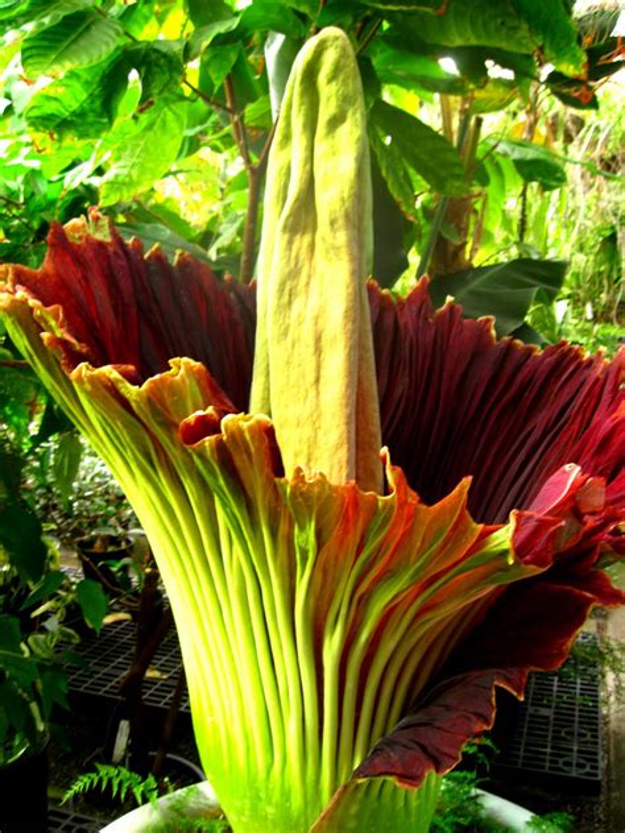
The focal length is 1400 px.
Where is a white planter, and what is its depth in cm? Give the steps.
Position in the image: (207, 805)
Endpoints: (104, 829), (532, 813)
Span in pixels = sqrt((532 - 104)^2 + (829 - 813)^2) = 428 px
True span ≈ 59.4 cm
Depth = focal length * true span / span in pixels = 1400 * 59.4 / 428 = 194.3 cm
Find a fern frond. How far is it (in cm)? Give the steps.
Position in the image: (116, 783)
Endpoints: (74, 782), (157, 786)
Span in pixels = sqrt((157 - 74)^2 + (786 - 782)^2) = 83 px
True span ≈ 12.3 cm
Depth = focal length * true span / span in pixels = 1400 * 12.3 / 83 = 207.5 cm
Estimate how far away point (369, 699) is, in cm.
166.6
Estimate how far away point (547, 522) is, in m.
1.507
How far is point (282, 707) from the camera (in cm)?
166.2
